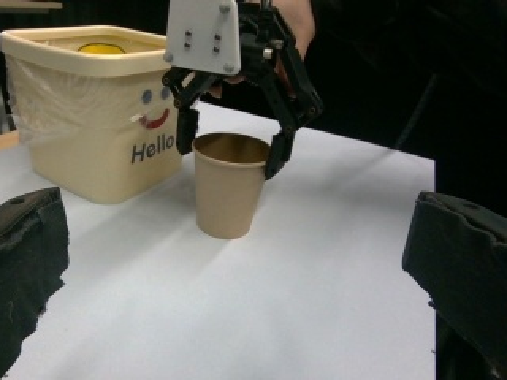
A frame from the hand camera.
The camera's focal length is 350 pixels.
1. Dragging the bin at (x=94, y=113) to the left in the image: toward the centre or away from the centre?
away from the centre
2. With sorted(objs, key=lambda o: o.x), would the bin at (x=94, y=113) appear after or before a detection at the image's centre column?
before
